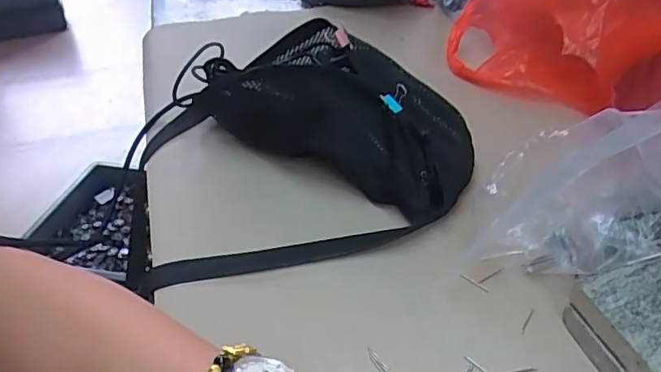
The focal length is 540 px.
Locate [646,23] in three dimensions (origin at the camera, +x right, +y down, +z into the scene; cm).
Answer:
(31.8, -16.4, 54.0)

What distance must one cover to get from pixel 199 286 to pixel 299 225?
0.503 feet

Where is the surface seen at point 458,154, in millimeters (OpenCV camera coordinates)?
(113, -28, 471)

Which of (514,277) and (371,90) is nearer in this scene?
(514,277)

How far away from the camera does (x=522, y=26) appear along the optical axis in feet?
2.172

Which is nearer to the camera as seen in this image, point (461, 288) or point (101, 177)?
point (461, 288)

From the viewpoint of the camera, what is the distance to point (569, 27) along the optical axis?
568 millimetres

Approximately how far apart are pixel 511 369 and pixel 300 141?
0.871ft

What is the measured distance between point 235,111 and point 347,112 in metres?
0.126

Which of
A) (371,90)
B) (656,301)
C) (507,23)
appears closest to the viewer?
(656,301)

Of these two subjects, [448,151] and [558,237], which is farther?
[448,151]

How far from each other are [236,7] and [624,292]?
2.327 ft

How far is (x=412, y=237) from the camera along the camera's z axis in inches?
16.61

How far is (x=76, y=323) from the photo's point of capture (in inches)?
10.28

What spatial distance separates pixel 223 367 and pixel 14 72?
247.1 centimetres

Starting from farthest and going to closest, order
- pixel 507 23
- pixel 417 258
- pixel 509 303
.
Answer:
pixel 507 23 > pixel 417 258 > pixel 509 303

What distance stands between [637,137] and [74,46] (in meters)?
2.529

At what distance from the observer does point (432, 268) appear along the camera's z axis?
0.393 m

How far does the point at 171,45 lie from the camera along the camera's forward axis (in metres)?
0.901

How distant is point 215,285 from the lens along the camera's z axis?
38.7 centimetres

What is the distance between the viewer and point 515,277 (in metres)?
0.385

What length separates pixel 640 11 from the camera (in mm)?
531

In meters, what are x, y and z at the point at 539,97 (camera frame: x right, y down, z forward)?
(0.235, -0.100, 0.604)
